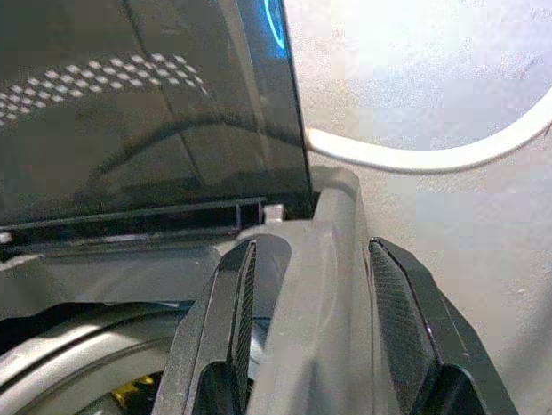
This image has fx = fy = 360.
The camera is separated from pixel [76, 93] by 32 centimetres.
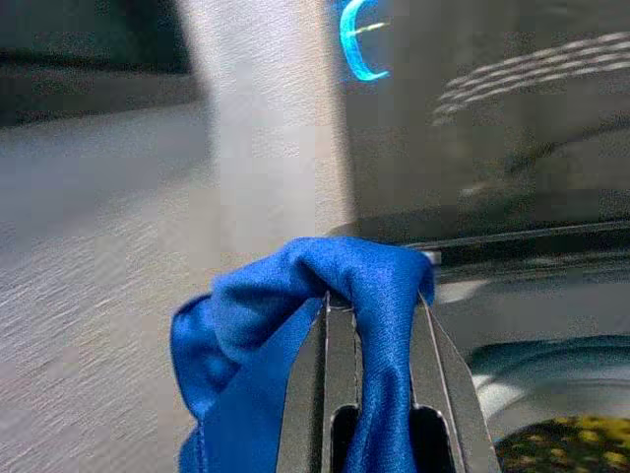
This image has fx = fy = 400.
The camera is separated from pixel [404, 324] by 8 centimetres.
